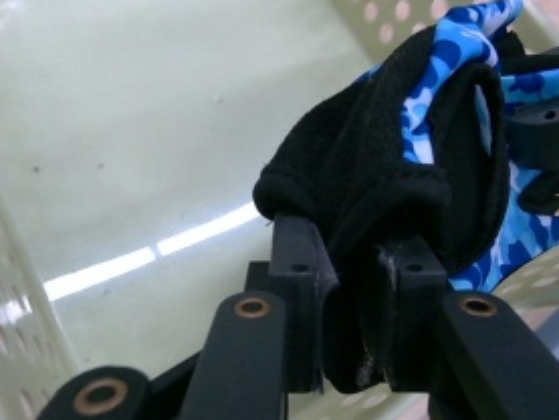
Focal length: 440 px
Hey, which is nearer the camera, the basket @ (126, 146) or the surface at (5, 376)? the surface at (5, 376)
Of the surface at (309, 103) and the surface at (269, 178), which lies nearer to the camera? the surface at (269, 178)
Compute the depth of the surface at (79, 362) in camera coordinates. 14.8 centimeters
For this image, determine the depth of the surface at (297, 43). 23.5 centimeters
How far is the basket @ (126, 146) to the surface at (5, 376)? 11.5 centimeters
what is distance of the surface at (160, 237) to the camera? 17.3 centimeters
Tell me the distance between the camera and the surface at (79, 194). 17.0 centimeters
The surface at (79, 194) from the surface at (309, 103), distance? 11.5 centimeters
